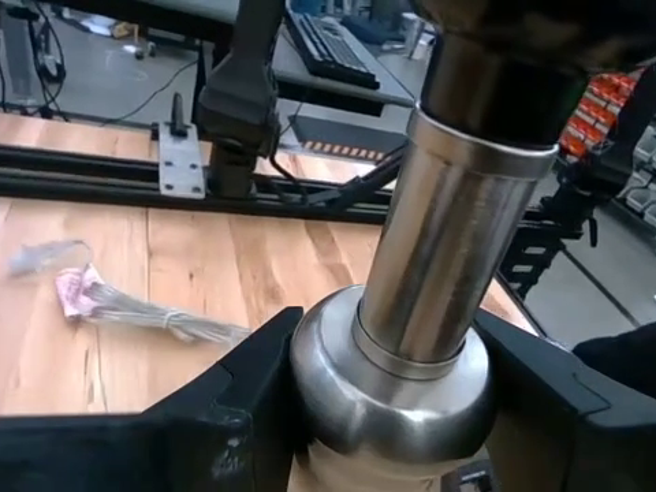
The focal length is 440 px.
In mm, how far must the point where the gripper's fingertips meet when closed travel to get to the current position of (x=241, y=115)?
399

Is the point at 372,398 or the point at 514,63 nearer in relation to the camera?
the point at 514,63

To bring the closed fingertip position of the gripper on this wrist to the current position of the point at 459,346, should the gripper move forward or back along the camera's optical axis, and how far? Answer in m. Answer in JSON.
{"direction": "back", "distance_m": 0.032}

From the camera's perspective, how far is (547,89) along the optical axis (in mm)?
51

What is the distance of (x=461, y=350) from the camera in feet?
0.260

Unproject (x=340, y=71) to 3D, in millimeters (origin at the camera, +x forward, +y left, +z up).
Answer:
(730, -22, 287)

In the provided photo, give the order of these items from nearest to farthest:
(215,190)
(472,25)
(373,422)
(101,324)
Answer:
(472,25), (373,422), (101,324), (215,190)

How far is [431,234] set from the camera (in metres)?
0.064

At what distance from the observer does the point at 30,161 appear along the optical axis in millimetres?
507

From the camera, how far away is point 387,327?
74mm

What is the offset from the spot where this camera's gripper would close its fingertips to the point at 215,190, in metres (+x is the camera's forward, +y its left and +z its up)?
(0.424, 0.149, 0.086)

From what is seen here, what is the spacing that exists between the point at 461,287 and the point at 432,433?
0.083 feet

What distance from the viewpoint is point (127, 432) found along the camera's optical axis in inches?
1.41

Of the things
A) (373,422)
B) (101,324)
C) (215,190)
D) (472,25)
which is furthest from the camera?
(215,190)

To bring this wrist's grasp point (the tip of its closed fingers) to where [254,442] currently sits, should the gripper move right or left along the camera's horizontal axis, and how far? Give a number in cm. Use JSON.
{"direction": "left", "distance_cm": 2.5}

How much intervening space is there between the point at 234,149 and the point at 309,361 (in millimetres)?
447

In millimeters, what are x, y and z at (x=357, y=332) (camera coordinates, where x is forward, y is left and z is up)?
(79, -5, -16)

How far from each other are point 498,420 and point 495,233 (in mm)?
40

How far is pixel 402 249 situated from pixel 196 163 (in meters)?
0.549

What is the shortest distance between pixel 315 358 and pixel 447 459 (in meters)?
0.028

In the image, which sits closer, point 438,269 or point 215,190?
point 438,269

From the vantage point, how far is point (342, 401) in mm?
74

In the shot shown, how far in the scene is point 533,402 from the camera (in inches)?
2.74

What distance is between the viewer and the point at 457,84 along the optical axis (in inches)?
2.13

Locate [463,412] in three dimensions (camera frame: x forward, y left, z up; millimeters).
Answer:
(74, -23, -28)

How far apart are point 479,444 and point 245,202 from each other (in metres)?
0.493
